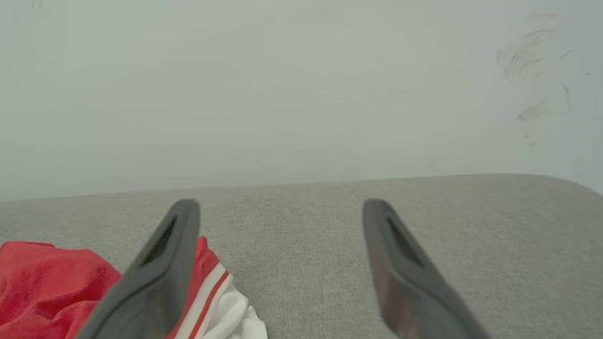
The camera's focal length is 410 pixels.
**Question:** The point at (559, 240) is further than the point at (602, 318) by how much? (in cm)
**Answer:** about 8.6 cm

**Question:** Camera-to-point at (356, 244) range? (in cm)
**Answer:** about 36.8 cm

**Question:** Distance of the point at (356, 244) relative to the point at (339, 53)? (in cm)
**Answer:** about 35.8 cm

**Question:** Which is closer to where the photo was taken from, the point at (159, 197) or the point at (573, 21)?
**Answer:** the point at (159, 197)

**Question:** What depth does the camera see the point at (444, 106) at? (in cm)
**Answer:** about 66.0 cm

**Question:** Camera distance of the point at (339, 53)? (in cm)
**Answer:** about 63.0 cm

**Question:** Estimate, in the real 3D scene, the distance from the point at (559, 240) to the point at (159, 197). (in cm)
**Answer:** about 42.9 cm

